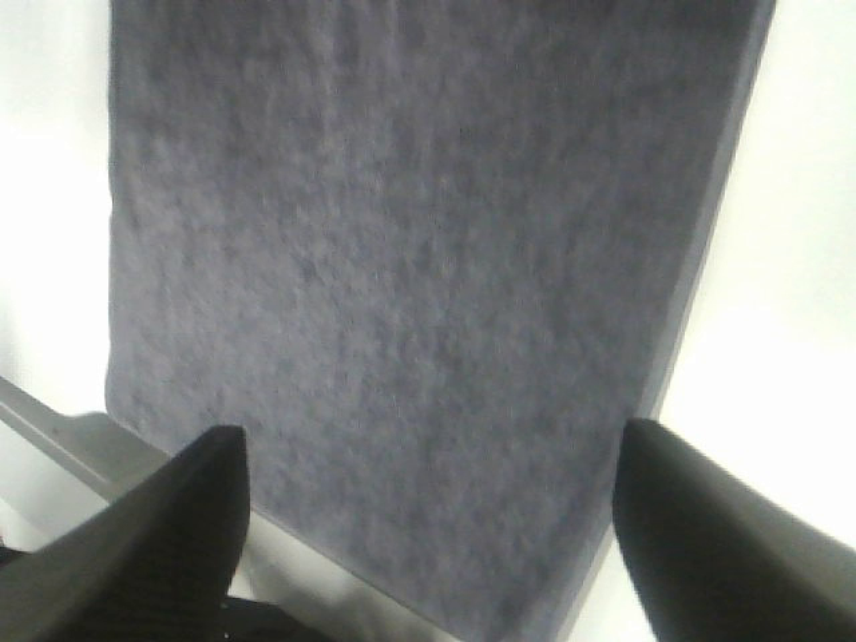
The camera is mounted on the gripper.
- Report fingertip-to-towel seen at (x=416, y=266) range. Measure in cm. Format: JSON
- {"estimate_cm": 16.8}
